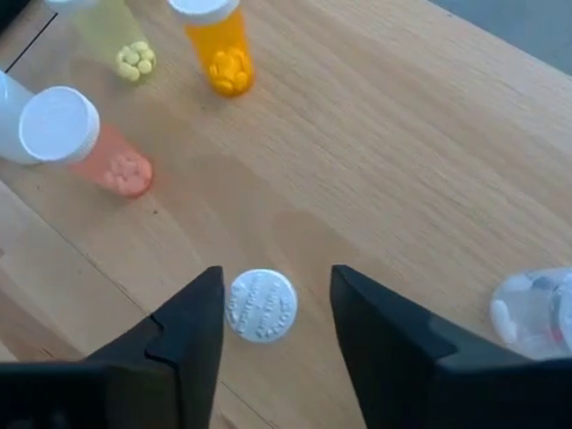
fingertips → the white-capped bottle = 1 centimeter
